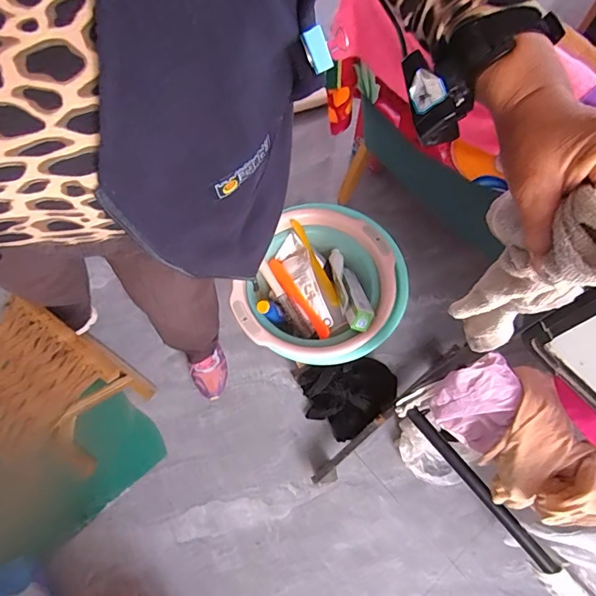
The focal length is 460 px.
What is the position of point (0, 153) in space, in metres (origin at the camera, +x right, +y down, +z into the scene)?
(-0.148, -0.071, 0.228)

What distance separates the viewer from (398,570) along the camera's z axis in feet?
3.490

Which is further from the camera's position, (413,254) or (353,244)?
(413,254)

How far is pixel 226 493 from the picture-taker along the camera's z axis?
1.122 meters

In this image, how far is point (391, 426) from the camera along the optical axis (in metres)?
1.190

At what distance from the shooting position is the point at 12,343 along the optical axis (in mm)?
957

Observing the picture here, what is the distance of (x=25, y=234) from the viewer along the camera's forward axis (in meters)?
0.284

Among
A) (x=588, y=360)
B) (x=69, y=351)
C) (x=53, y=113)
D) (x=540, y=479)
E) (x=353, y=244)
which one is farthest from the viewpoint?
(x=353, y=244)

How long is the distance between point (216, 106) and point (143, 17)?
61 millimetres

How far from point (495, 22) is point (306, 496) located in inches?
41.63

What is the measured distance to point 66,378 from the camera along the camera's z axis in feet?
2.975

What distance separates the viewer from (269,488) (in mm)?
1129

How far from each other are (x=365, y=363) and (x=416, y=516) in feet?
1.261

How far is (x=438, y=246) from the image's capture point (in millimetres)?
1302

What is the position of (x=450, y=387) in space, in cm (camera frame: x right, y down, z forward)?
(19.1, 11.2, 57.6)

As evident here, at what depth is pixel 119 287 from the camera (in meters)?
1.293

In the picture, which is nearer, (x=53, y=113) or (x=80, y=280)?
(x=53, y=113)

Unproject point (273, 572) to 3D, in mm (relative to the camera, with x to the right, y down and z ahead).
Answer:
(-56, 635, 1062)

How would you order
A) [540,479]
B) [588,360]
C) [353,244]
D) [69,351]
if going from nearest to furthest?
1. [588,360]
2. [540,479]
3. [69,351]
4. [353,244]

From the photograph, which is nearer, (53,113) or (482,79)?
(53,113)

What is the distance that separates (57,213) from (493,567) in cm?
120.5

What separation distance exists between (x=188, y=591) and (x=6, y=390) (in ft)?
1.992

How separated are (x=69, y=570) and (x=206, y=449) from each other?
1.288 feet
